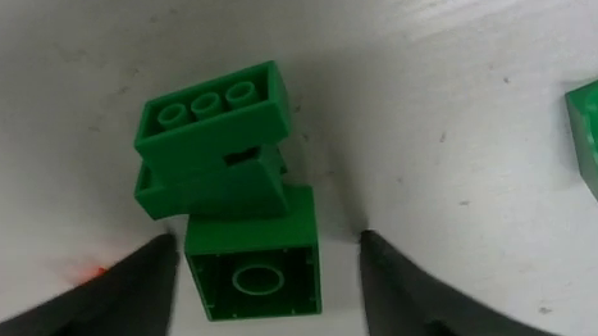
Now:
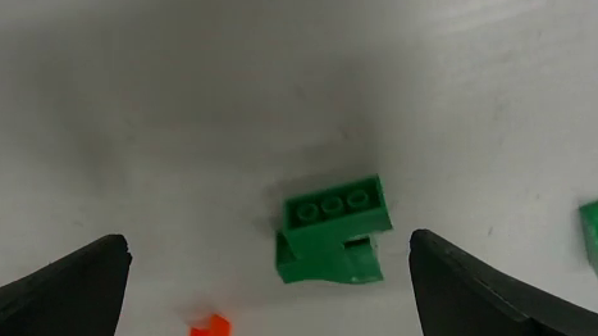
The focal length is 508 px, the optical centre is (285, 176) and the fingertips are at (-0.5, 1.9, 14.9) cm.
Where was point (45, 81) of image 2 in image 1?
out of view
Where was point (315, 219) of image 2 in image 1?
[181, 123]
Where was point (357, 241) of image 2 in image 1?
[243, 155]
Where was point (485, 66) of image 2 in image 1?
out of view
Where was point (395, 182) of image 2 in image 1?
[297, 66]
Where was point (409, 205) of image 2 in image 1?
[318, 101]
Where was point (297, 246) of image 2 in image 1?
[157, 163]
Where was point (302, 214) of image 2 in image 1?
[164, 118]
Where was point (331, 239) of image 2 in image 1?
[204, 152]
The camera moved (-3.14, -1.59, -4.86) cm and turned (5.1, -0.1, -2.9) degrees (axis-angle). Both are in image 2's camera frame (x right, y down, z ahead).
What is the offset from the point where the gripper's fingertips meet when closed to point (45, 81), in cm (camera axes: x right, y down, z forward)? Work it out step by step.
In image 1: out of view, so can't triangulate
Estimated depth ≈ 13.7 cm
Right of the camera = (x - centre x) × depth / focal length = (45 - 285) × 13.7 / 508 = -6.5 cm
Down from the camera = (y - centre y) × depth / focal length = (81 - 176) × 13.7 / 508 = -2.6 cm
From the fingertips = (right, down, depth) - fingertips = (-6.5, -2.6, 13.7) - (-0.5, 1.9, 14.9) = (-6.0, -4.5, -1.2) cm
Between the fingers? no
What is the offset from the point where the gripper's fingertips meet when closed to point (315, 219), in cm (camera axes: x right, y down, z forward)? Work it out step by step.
In image 1: (181, 123)
Lens distortion: small
With the camera's turn undone = (181, 123) rotated by (-5.1, 0.1, 2.9) degrees = (184, 163)
Parallax in x = 184 - 315 = -131 px
Pixels from centre = 184 - 285 = -101 px
Depth = (focal length × move right - pixels from centre × move ahead) / parallax = (508 × (-3.14) - (-101) × (-4.86)) / (-131) = (-1595.12 - 490.86) / (-131) = -2085.98 / (-131) = 15.9 cm
Right of the camera = (x - centre x) × depth / focal length = (315 - 285) × 15.9 / 508 = 0.9 cm
Down from the camera = (y - centre y) × depth / focal length = (219 - 176) × 15.9 / 508 = 1.3 cm
From the fingertips = (right, down, depth) - fingertips = (0.9, 1.3, 15.9) - (-0.5, 1.9, 14.9) = (1.4, -0.6, 1.0) cm
Between the fingers? maybe
